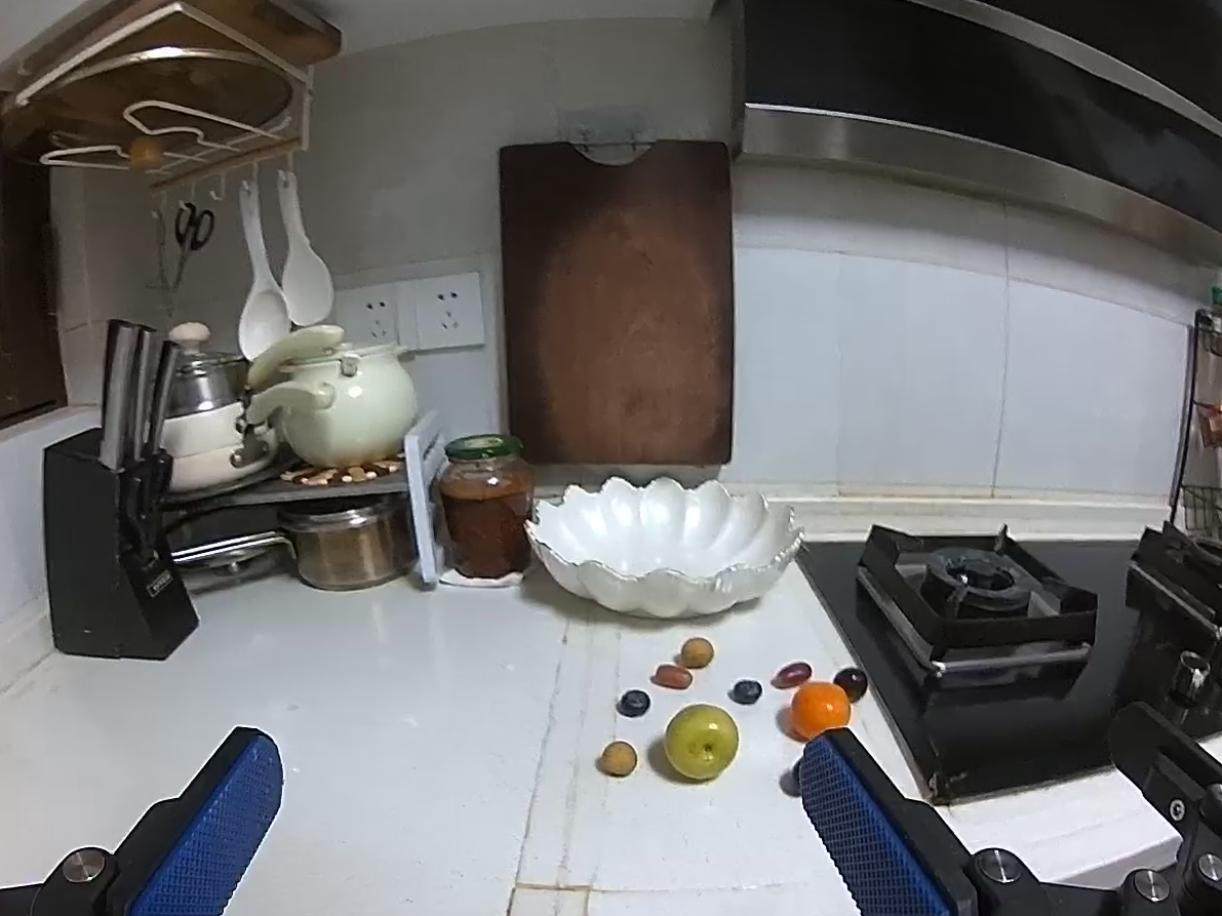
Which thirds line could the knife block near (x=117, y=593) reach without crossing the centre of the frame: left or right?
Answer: left
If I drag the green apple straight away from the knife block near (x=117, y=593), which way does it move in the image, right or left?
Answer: right
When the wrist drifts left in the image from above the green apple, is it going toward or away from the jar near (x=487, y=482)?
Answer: toward
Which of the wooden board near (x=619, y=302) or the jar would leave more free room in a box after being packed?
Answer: the jar
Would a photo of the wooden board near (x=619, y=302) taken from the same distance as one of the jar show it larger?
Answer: yes
